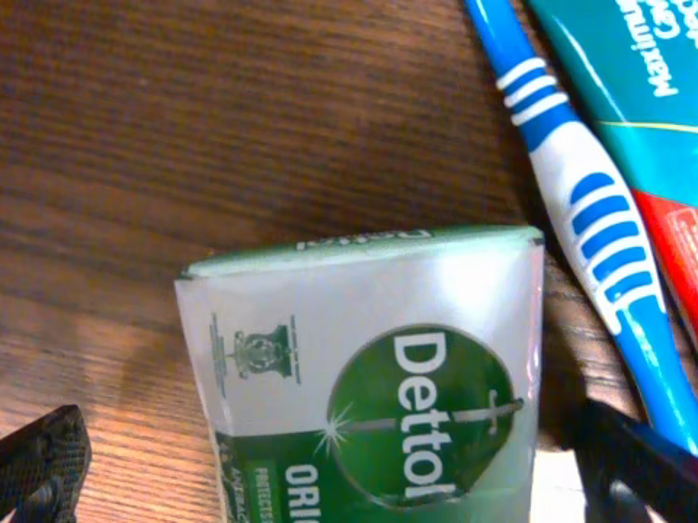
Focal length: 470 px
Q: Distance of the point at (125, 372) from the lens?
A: 9.9 cm, roughly.
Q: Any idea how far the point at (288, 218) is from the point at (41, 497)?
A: 6.3 cm
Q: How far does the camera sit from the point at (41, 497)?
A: The camera is 7.0 cm from the point at (41, 497).
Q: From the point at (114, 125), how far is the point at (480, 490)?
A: Straight line: 9.3 cm.
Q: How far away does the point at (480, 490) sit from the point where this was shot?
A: About 7.6 cm.
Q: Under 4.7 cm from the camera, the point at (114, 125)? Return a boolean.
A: False
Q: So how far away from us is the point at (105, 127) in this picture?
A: Estimated at 9.0 cm.
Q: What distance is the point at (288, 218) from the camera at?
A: Maybe 9.4 cm.
